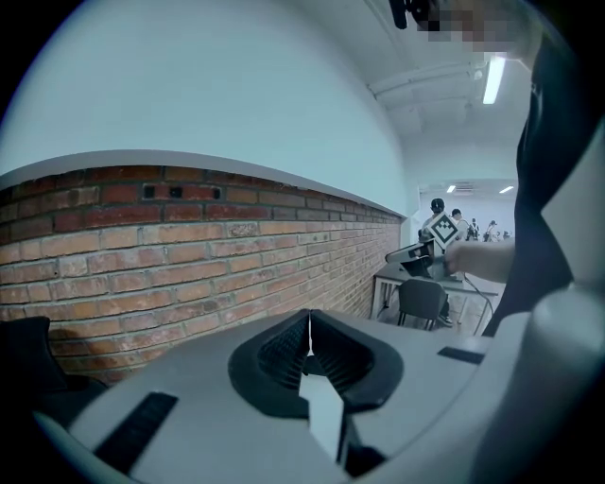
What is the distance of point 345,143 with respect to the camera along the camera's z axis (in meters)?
0.634

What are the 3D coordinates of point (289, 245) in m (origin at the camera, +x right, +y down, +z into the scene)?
(-0.062, 0.014, 0.613)

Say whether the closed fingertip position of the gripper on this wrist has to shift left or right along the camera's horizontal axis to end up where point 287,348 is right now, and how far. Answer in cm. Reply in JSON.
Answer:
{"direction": "left", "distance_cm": 1.8}

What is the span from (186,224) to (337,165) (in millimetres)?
614

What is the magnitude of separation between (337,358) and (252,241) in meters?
0.473

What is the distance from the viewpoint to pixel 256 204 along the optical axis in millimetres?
494

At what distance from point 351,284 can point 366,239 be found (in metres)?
0.419

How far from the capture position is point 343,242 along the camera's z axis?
92.4 centimetres

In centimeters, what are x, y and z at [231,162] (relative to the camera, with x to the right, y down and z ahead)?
(-18.0, -19.8, 30.4)

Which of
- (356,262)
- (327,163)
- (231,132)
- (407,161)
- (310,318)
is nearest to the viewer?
(310,318)

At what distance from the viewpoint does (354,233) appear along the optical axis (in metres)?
1.026

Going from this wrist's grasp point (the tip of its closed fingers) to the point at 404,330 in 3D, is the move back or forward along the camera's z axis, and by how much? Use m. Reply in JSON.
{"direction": "back", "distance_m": 0.043}

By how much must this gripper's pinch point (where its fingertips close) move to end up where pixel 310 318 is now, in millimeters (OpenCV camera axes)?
(-3, 4, -9)

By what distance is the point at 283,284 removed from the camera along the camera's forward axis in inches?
23.47

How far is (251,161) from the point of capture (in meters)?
0.324

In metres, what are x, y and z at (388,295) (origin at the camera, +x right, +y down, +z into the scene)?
(1.315, 0.826, 1.947)

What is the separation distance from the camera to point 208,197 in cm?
37.7

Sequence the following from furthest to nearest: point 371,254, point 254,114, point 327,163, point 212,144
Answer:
point 371,254 → point 327,163 → point 254,114 → point 212,144

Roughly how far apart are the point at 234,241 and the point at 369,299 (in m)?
1.459

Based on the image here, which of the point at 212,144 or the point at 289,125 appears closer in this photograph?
the point at 212,144

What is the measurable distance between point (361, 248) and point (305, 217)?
679mm

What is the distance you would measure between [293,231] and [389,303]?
7.102 feet

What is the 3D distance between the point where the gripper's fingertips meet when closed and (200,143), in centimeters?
37.7

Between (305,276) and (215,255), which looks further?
(305,276)

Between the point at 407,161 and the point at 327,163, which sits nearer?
the point at 327,163

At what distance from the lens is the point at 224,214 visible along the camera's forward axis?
1.371 feet

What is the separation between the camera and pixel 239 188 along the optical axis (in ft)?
1.455
